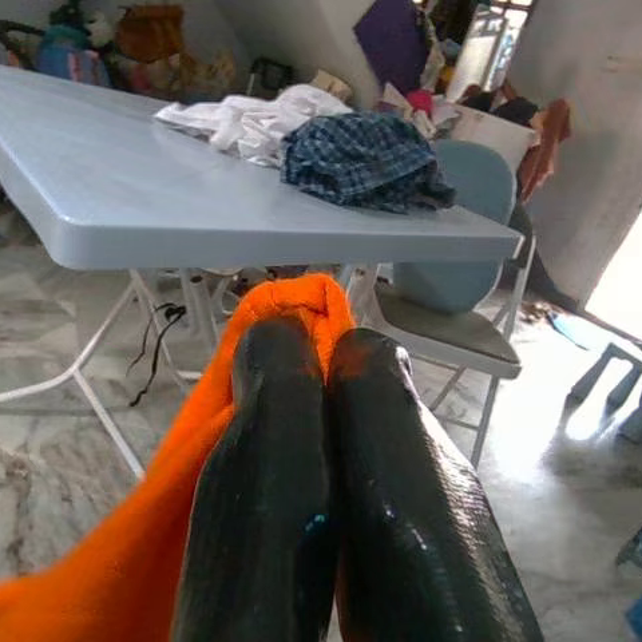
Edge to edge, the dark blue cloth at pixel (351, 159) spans one hundred twenty-nine millimetres.
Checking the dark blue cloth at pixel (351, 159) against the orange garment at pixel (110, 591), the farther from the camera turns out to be the dark blue cloth.
